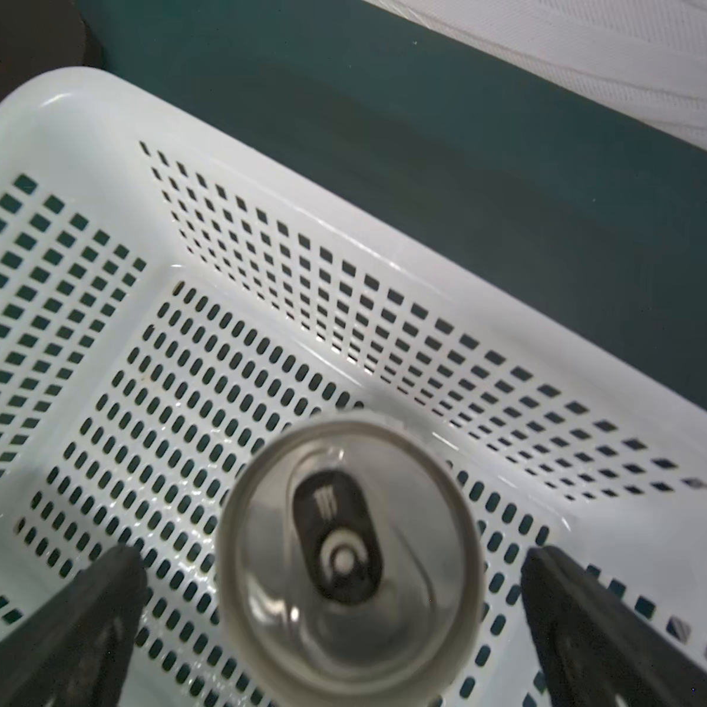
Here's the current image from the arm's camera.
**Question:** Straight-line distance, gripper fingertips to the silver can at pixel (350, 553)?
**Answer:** The distance from the fingertips to the silver can at pixel (350, 553) is 1.9 cm.

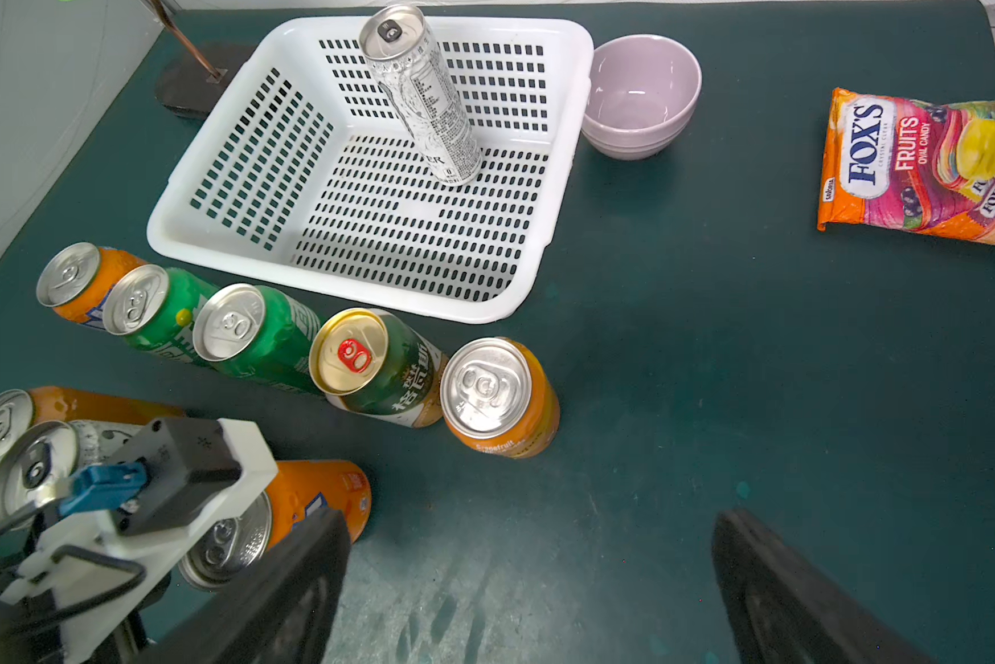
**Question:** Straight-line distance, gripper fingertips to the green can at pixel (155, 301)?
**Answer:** The distance from the fingertips to the green can at pixel (155, 301) is 34.5 cm.

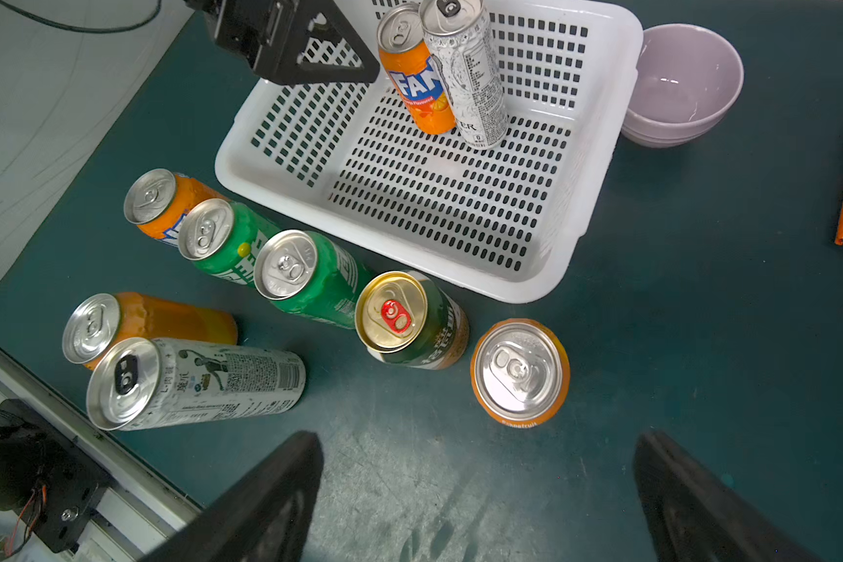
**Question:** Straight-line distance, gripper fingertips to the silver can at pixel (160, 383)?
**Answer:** The distance from the fingertips to the silver can at pixel (160, 383) is 24.0 cm.

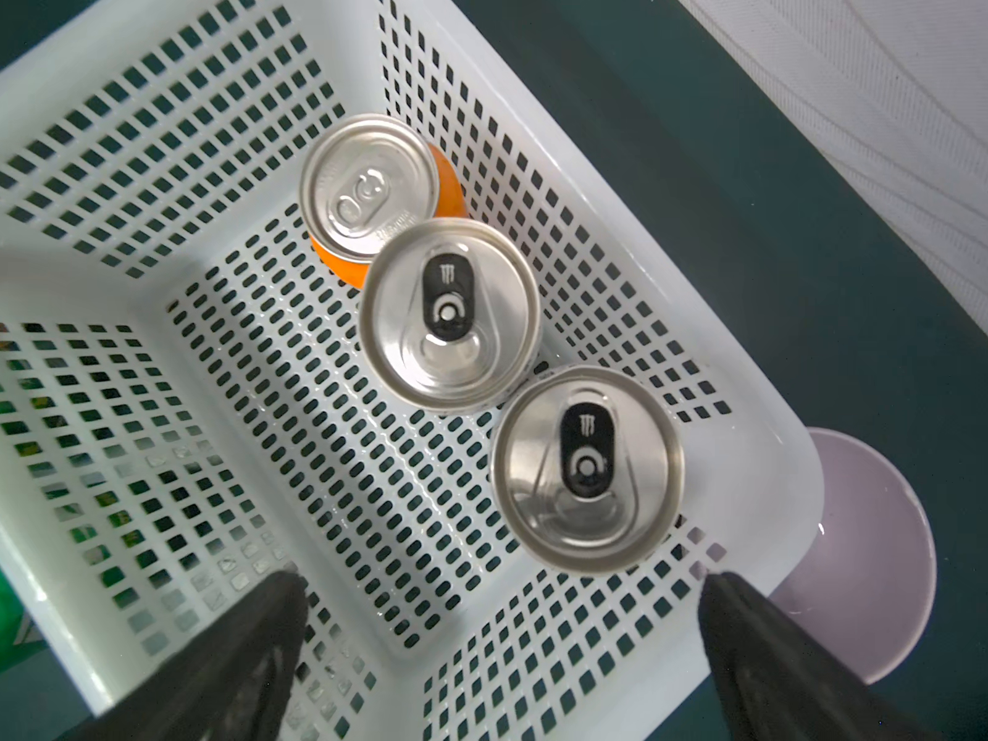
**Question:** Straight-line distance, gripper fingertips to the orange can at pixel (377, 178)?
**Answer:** The distance from the fingertips to the orange can at pixel (377, 178) is 14.1 cm.

